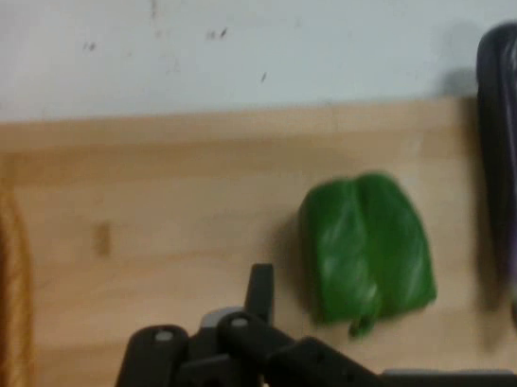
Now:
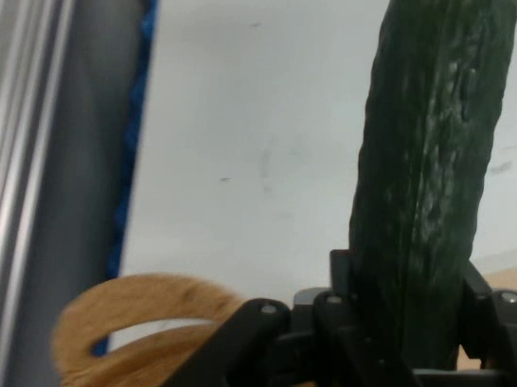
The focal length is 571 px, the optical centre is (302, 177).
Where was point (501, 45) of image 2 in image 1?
moved
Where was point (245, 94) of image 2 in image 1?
out of view
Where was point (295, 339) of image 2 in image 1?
moved
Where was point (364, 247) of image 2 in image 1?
moved
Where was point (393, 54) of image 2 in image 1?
moved
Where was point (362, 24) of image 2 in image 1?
out of view
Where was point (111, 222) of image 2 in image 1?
out of view
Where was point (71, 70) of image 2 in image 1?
out of view
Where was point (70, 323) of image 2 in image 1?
out of view
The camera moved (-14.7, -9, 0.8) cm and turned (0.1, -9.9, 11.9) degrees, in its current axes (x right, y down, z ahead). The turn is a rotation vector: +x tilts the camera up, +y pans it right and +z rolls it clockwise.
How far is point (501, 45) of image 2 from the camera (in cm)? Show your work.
Same point in image 1: it moved, so can't triangulate
Depth by eye ≈ 13.0 cm
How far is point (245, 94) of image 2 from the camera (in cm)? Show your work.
Same point in image 1: out of view, so can't triangulate
Depth by eye ≈ 45.3 cm
